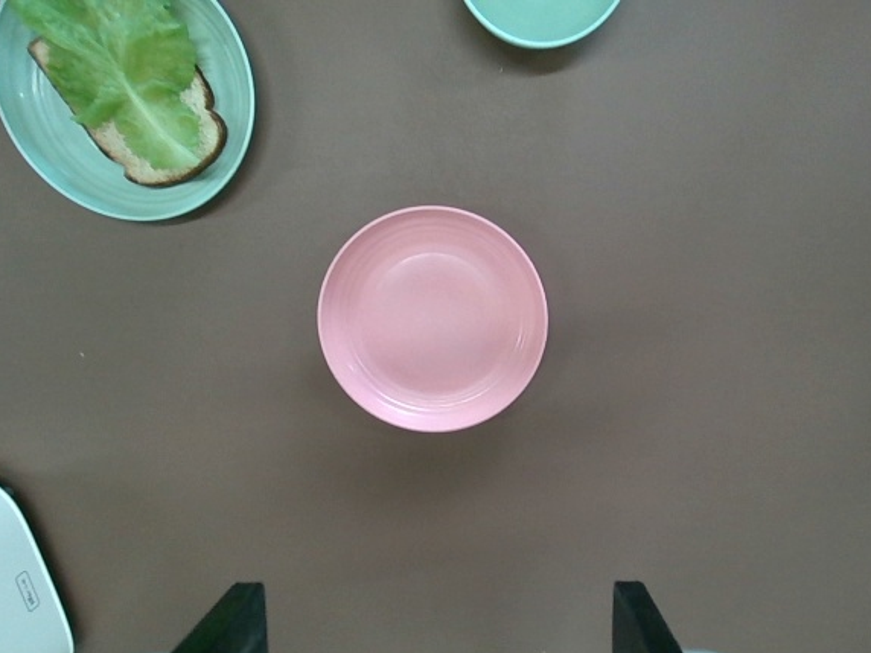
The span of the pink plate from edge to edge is 19.8 cm.
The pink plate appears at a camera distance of 53.1 cm.
